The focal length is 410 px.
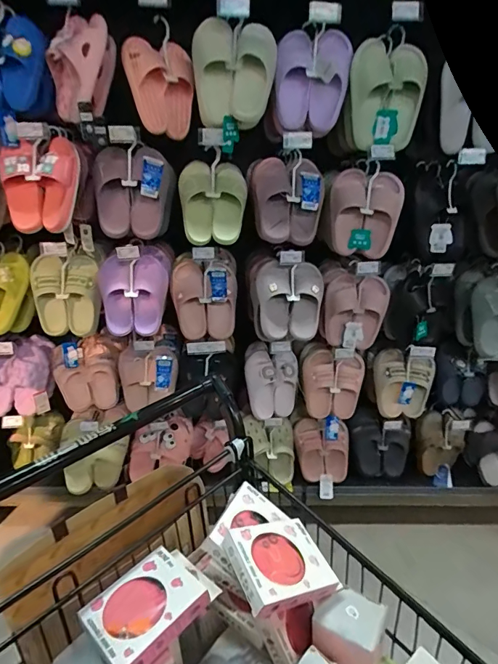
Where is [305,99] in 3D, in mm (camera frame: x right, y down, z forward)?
(171, -699, 1218)

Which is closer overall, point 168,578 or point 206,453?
point 168,578

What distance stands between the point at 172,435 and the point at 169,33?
4.596ft

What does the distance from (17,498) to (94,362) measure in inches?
26.44

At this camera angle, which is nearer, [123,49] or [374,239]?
[123,49]

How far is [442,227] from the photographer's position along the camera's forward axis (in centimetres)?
142.0

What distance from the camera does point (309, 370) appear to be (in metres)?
1.616

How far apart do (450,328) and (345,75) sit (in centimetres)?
101.9

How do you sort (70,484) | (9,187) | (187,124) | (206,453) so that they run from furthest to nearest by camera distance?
(206,453) → (70,484) → (187,124) → (9,187)

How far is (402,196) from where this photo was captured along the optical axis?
134.6 centimetres

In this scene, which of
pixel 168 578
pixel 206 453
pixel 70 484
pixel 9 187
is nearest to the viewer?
pixel 168 578

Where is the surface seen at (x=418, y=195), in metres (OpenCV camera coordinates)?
(0.575, -0.464, 1.375)

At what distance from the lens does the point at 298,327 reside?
136.4 cm

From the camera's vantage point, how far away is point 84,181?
1.200 meters

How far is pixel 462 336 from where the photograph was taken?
1616 mm

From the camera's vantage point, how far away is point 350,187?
4.267 ft

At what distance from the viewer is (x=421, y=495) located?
5.912ft

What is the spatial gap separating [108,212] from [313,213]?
2.088ft

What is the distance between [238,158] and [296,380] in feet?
2.789

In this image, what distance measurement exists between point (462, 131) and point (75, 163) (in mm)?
1141

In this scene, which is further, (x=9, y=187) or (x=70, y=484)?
(x=70, y=484)

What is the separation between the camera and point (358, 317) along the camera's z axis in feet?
4.883

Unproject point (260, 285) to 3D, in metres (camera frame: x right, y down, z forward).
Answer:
(0.040, -0.155, 1.362)
